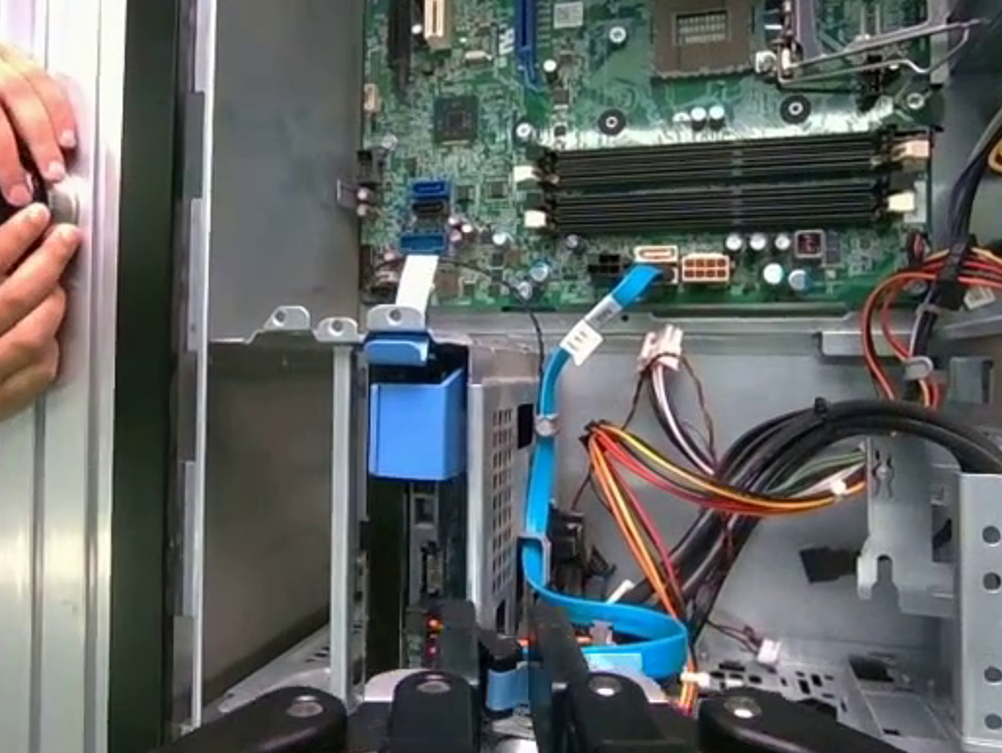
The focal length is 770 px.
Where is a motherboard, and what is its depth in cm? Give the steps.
Position in the image: (650, 61)
Opposite edges: (365, 84), (930, 84)
Size in the image = 930 - 365 = 565 px
True size ≈ 24.1 cm
Depth = focal length × true size / size in the image = 770 × 24.1 / 565 = 32.8 cm
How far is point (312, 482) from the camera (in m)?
0.34
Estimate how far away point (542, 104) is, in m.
0.35
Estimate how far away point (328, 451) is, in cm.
35.2
